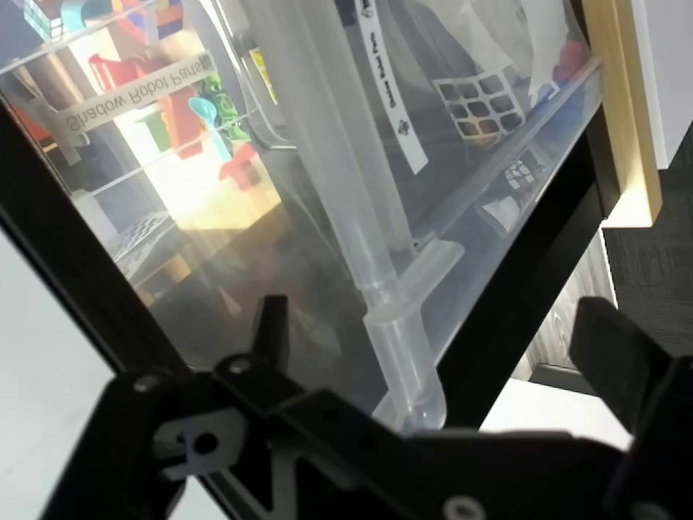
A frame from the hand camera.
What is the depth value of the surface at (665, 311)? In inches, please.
59.5in
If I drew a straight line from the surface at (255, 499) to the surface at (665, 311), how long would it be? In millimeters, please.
1678mm
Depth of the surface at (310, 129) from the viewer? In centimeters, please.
15.8cm
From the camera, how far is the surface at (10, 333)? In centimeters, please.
14.0cm
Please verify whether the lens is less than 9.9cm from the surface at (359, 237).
no
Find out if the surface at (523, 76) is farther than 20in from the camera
no
